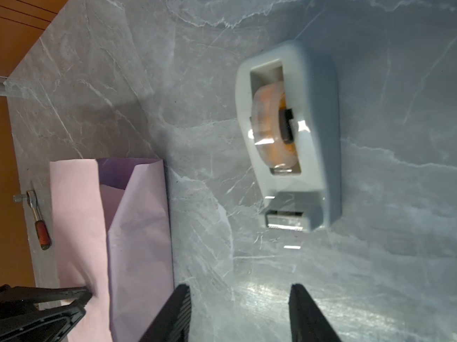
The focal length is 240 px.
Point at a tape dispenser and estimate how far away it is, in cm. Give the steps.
Position in the image: (310, 140)
Endpoints: (283, 43), (294, 230)
Span in pixels = √((294 − 283)² + (230 − 43)²) = 187 px
Actual span ≈ 10.7 cm
Depth = focal length × actual span / span in pixels = 240 × 10.7 / 187 = 13.7 cm
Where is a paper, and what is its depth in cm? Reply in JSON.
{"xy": [135, 234], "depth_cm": 24.7}
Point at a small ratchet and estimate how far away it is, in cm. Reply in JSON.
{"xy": [38, 223], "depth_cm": 55.8}
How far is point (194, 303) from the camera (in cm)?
27.9
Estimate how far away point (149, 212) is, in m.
0.26
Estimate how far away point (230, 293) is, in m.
0.24
